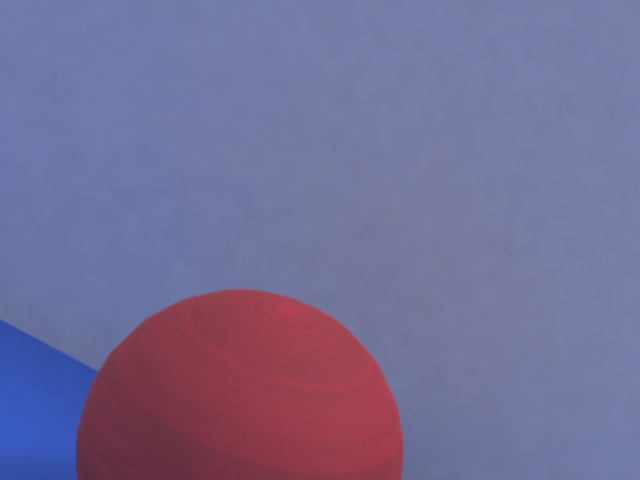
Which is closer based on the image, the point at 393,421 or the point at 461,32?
the point at 393,421

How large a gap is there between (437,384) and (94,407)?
0.097 meters

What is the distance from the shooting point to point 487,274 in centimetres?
41.8

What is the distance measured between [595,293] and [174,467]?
111 mm

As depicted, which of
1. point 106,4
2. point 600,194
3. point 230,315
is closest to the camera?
point 230,315

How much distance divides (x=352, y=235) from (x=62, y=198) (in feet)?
0.264

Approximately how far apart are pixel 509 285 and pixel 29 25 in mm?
138

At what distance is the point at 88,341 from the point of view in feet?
1.539

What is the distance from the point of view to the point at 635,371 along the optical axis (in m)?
0.408

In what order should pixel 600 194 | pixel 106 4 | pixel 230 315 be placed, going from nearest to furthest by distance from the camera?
pixel 230 315 → pixel 600 194 → pixel 106 4

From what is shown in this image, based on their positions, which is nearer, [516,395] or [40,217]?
[516,395]

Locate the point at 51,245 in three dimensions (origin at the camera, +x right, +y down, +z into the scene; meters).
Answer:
(-0.069, 0.001, 0.468)

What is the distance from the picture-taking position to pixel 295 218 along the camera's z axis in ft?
1.431

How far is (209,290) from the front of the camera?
0.451 m

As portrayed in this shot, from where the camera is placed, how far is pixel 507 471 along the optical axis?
42.6cm

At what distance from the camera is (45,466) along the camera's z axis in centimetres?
41.9

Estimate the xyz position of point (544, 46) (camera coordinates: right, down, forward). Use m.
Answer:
(0.049, -0.042, 0.401)

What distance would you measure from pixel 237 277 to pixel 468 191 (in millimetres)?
65

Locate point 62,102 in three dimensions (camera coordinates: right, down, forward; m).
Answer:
(-0.064, -0.034, 0.457)

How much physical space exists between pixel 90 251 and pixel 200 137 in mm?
45

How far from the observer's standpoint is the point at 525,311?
41.6 centimetres

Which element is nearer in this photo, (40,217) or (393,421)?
(393,421)

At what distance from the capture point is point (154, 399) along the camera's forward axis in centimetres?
35.4
